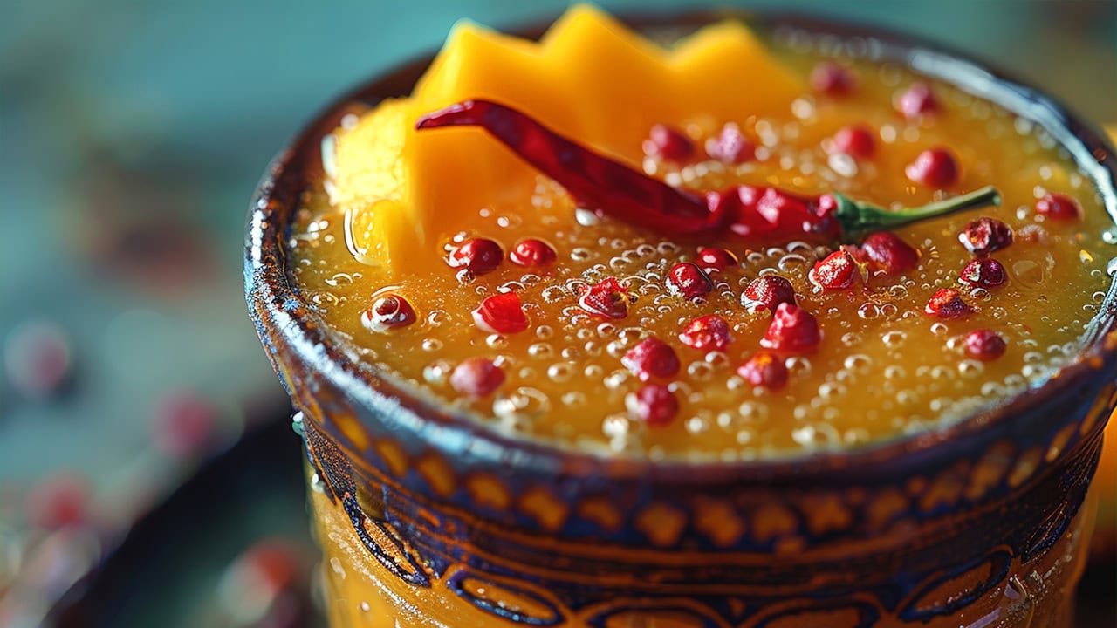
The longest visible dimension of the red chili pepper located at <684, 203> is 5.2 cm.
